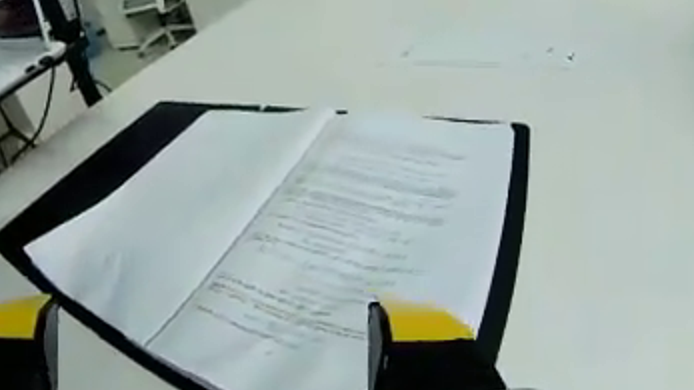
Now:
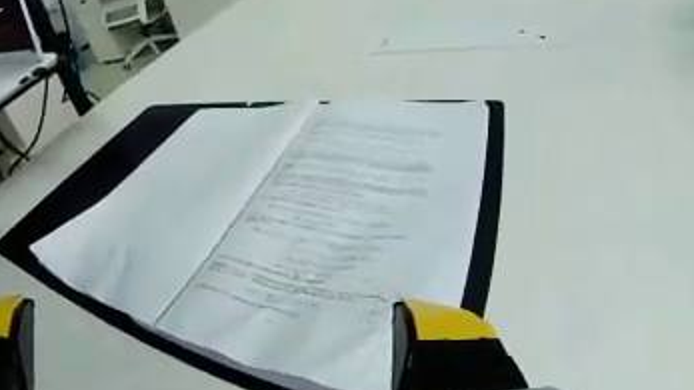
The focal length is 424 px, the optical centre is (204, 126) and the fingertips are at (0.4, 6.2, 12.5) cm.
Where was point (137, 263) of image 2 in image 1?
[134, 273]
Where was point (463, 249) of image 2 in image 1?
[480, 284]
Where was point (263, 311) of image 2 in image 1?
[263, 340]
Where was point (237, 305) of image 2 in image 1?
[235, 331]
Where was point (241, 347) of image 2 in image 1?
[237, 378]
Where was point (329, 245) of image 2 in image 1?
[339, 274]
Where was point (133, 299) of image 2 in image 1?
[127, 313]
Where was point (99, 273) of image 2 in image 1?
[93, 281]
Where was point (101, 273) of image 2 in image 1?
[95, 281]
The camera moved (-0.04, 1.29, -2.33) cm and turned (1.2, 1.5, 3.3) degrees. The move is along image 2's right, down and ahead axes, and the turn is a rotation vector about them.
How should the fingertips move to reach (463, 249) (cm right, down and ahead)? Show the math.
In image 1: (480, 284)
Lens distortion: too large to triangulate
Depth by eye: about 22.8 cm
Right of the camera: about 16.6 cm
Down from the camera: about 7.9 cm
Offset = (right, down, depth) - fingertips = (16.6, 7.9, 22.8) - (0.4, 6.2, 12.5) = (16.2, 1.7, 10.3) cm
Between the fingers? no
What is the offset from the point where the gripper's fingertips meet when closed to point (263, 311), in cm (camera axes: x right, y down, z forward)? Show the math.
In image 1: (263, 340)
Lens distortion: too large to triangulate
Depth by eye: about 24.8 cm
Right of the camera: about 3.7 cm
Down from the camera: about 11.7 cm
Offset = (right, down, depth) - fingertips = (3.7, 11.7, 24.8) - (0.4, 6.2, 12.5) = (3.3, 5.5, 12.3) cm
Between the fingers? no
